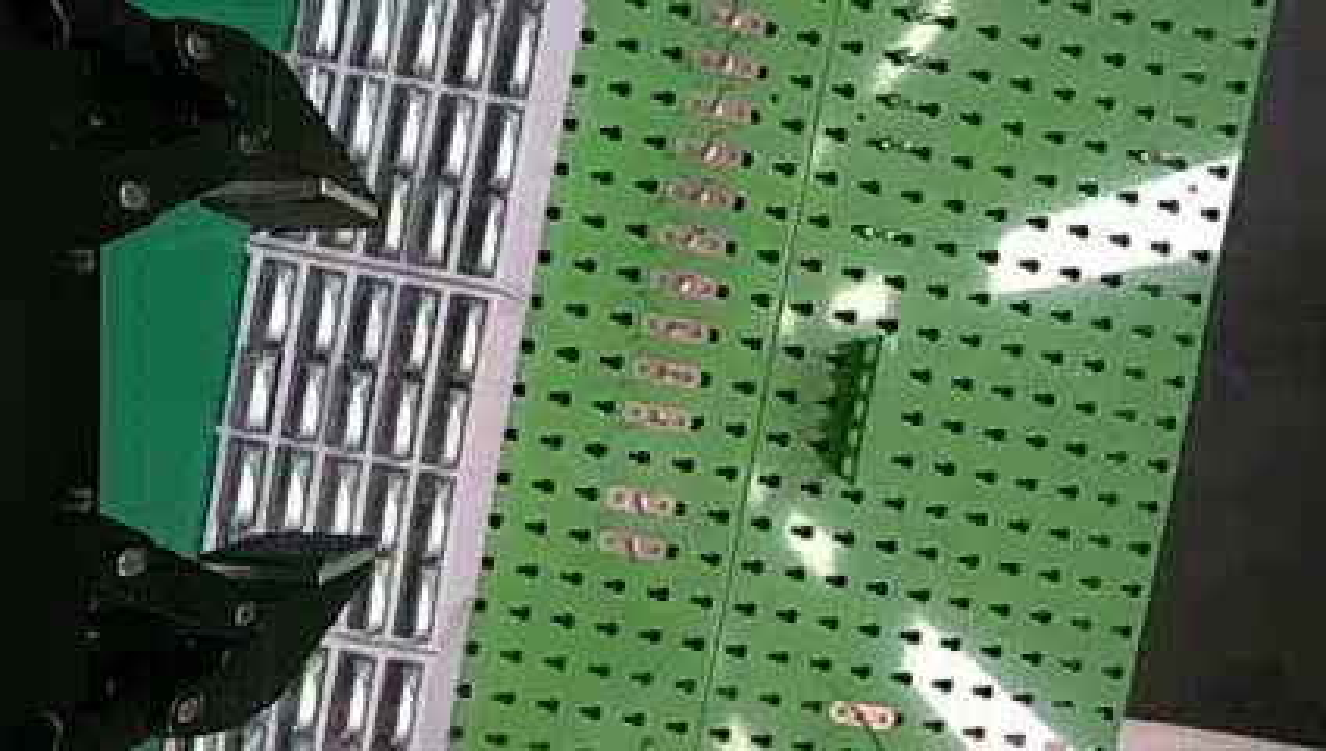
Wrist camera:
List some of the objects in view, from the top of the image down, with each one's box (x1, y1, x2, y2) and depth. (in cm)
green perforated metal board: [450, 0, 1270, 751], 75.2 cm
silver metal part: [694, 47, 763, 81], 75.2 cm
silver metal part: [685, 91, 754, 125], 75.2 cm
silver metal part: [676, 138, 747, 169], 75.3 cm
silver metal part: [666, 178, 741, 213], 75.4 cm
silver metal part: [657, 225, 729, 257], 75.5 cm
silver metal part: [650, 269, 722, 300], 75.6 cm
silver metal part: [644, 313, 713, 344], 75.8 cm
silver metal part: [632, 357, 704, 388], 75.7 cm
silver metal part: [622, 401, 694, 432], 75.9 cm
silver metal part: [607, 485, 679, 519], 75.9 cm
silver metal part: [597, 529, 669, 563], 76.0 cm
silver metal part: [829, 701, 898, 732], 77.4 cm

